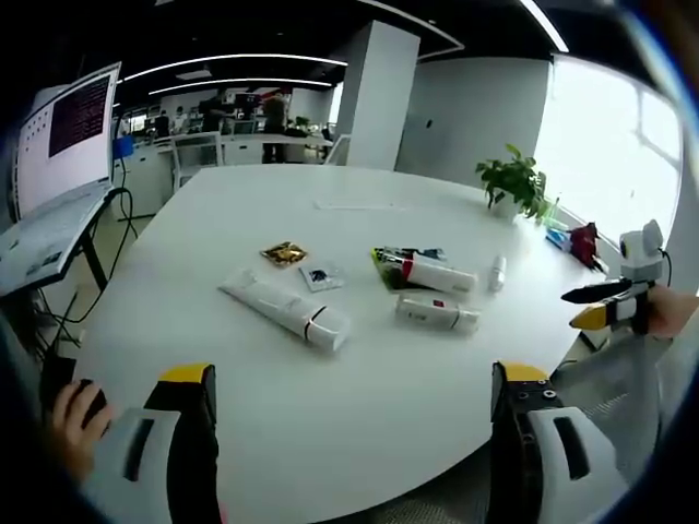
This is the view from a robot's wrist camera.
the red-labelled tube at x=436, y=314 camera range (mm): 285
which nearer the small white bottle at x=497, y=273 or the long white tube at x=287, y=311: long white tube
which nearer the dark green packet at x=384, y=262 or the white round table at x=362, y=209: dark green packet
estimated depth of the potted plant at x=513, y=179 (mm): 790
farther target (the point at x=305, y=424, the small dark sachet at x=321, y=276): small dark sachet at x=321, y=276
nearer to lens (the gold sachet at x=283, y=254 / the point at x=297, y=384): point at x=297, y=384
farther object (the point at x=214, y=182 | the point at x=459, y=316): point at x=214, y=182
